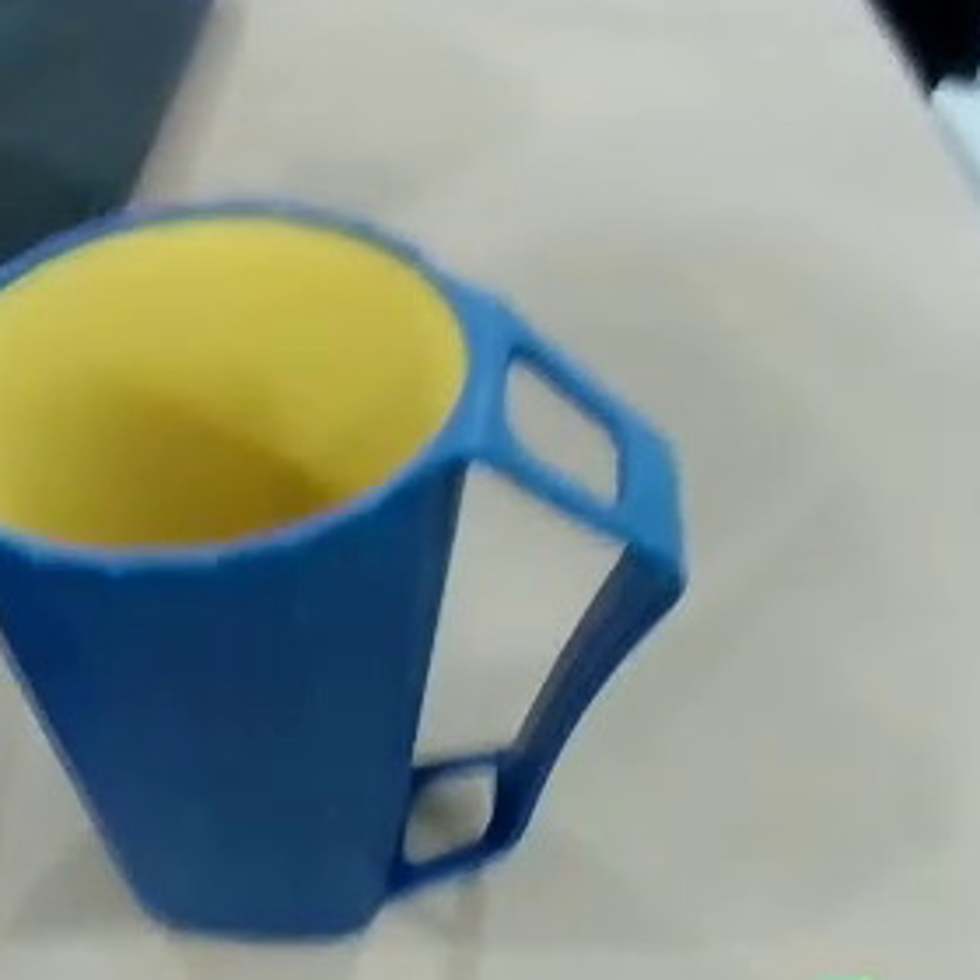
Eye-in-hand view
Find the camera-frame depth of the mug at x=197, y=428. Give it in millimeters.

212 millimeters

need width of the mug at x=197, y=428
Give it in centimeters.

9.1 centimeters

